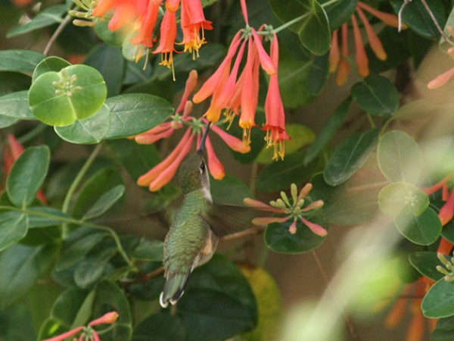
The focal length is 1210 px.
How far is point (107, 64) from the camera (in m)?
0.672
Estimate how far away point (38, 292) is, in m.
0.753
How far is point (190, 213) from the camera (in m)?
0.605
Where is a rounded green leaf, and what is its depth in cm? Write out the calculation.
Position in the image: (67, 95)
Endpoints: (29, 105), (104, 83)
Apparent size = sqrt((104 - 29)**2 + (105 - 83)**2) = 78 px
Real size ~ 3.4 cm
Distance from the camera = focal length * real size / apparent size = 1210 * 3.4 / 78 = 52.7 cm
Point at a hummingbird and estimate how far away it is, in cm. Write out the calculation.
Position in the image: (195, 226)
Endpoints: (174, 304), (210, 123)
Apparent size = sqrt((210 - 174)**2 + (304 - 123)**2) = 185 px
Real size ~ 9.2 cm
Distance from the camera = focal length * real size / apparent size = 1210 * 9.2 / 185 = 60.2 cm
